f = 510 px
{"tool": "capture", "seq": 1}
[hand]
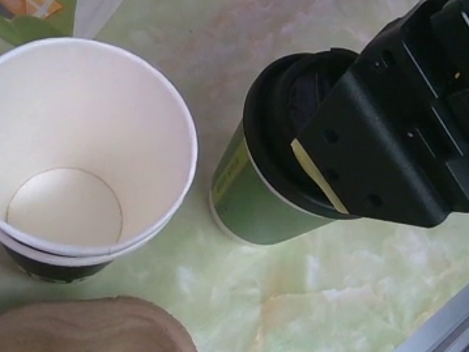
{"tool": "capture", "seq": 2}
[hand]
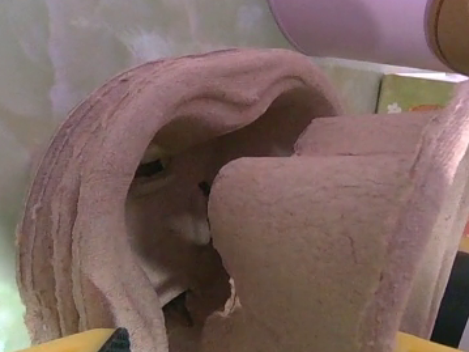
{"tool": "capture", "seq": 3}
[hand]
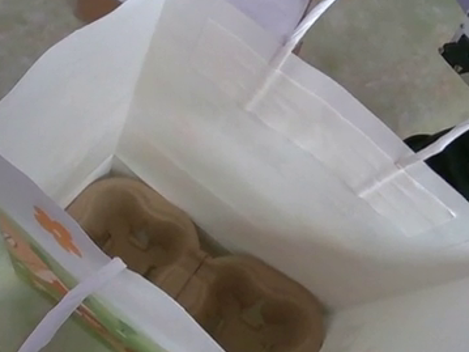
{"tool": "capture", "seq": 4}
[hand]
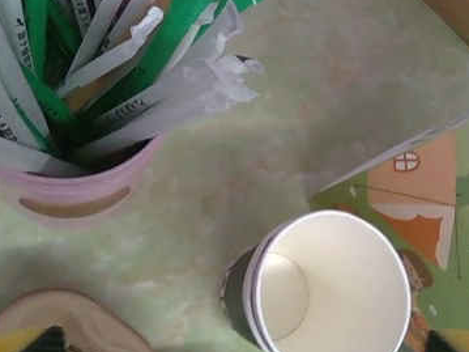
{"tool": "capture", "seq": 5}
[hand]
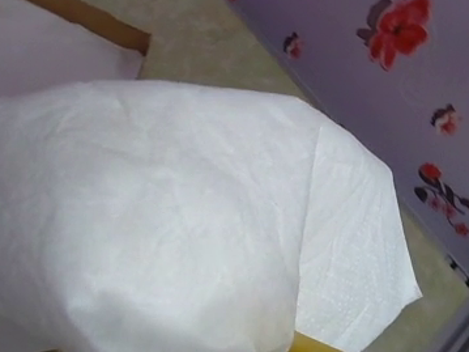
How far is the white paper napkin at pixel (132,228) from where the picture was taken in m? 0.066 meters
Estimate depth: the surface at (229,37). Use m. 0.760 meters
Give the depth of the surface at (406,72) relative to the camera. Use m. 0.701 meters
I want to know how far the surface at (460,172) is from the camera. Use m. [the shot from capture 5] 0.702 meters
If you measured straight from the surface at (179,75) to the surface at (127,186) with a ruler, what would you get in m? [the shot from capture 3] 0.152 meters
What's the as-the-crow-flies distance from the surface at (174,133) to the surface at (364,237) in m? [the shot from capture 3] 0.134 meters
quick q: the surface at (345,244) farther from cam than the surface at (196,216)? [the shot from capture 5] Yes
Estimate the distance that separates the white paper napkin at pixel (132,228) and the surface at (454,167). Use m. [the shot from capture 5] 0.716 meters
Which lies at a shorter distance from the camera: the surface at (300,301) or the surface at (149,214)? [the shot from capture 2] The surface at (300,301)
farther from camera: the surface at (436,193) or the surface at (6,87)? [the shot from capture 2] The surface at (6,87)
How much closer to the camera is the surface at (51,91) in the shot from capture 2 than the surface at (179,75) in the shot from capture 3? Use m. 0.134 meters
